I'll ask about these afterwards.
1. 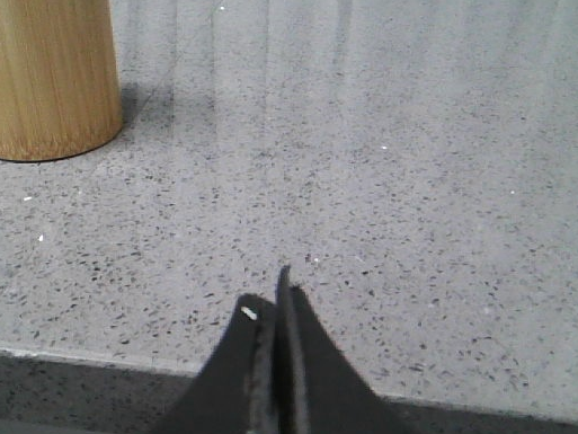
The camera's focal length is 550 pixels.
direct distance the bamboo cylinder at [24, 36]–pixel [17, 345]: 141 millimetres
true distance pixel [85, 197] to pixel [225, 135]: 91 millimetres
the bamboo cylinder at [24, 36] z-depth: 243 millimetres
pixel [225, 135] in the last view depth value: 314 millimetres
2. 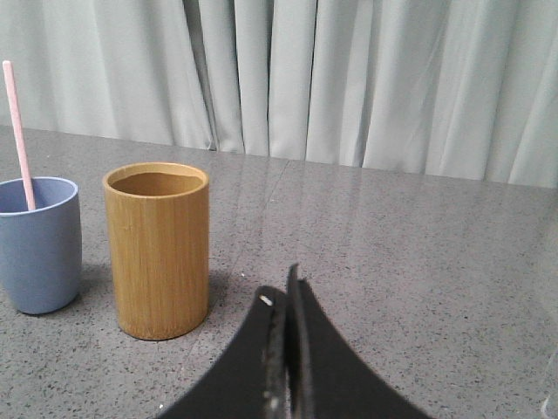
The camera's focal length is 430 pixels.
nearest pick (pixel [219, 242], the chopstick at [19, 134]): The chopstick at [19, 134]
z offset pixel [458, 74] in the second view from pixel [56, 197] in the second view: 317 millimetres
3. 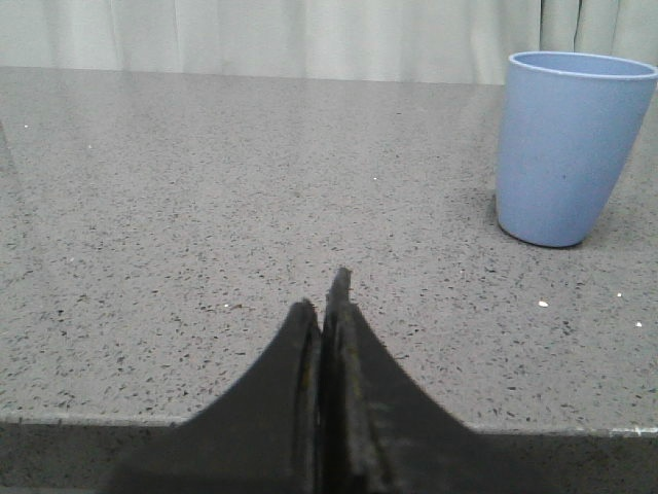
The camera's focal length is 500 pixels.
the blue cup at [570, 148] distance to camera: 274 millimetres
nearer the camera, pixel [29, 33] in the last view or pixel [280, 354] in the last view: Pixel [280, 354] in the last view
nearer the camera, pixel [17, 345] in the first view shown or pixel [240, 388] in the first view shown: Pixel [240, 388] in the first view shown
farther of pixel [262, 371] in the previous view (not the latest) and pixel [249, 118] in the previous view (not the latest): Pixel [249, 118] in the previous view (not the latest)
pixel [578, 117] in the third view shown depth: 264 millimetres
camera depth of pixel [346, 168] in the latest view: 426 millimetres
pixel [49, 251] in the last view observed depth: 289 millimetres
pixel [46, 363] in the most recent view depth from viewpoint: 211 millimetres
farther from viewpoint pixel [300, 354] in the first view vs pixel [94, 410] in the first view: Pixel [94, 410] in the first view
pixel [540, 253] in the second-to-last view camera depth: 539 millimetres
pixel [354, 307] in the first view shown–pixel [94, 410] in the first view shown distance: 97 millimetres
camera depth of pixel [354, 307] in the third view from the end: 208 millimetres
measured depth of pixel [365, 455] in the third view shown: 66 millimetres
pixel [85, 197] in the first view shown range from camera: 256 millimetres
